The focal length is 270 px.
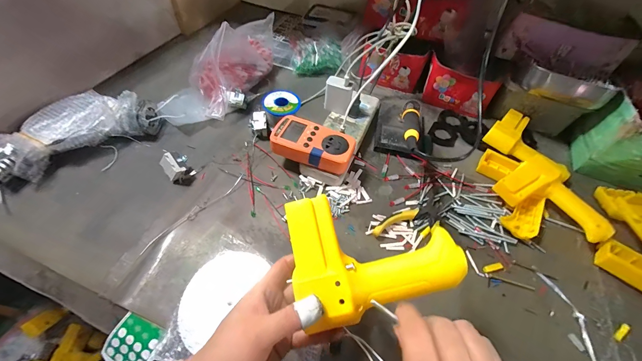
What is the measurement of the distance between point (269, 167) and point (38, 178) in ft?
1.128

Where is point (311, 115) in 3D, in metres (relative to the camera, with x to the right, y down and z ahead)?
(-0.020, -0.132, 0.560)

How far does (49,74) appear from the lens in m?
0.473

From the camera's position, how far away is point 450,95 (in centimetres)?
57.1

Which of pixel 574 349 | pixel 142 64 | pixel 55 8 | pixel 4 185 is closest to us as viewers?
pixel 574 349

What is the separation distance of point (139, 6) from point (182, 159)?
39.6 centimetres

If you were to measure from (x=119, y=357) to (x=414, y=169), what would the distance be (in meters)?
0.490

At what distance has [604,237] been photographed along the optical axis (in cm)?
40.0

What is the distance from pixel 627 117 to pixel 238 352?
65.4cm

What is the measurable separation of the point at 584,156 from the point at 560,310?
30.9 centimetres

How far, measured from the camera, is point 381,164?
491 millimetres

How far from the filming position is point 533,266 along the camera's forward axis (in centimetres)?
40.2

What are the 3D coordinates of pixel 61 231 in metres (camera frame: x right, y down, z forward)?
(-0.342, 0.067, 0.362)

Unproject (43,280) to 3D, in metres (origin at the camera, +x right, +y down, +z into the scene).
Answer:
(-0.362, 0.131, 0.359)

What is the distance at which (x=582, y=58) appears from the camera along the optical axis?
19.97 inches

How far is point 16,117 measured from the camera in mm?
450

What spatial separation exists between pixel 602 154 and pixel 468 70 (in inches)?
11.71

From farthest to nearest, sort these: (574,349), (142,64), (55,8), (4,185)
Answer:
1. (142,64)
2. (55,8)
3. (4,185)
4. (574,349)

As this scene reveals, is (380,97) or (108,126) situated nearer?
(108,126)

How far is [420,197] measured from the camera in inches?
17.81

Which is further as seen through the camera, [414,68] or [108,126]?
[414,68]

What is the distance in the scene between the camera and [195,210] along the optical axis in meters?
0.410

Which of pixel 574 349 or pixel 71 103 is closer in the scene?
pixel 574 349
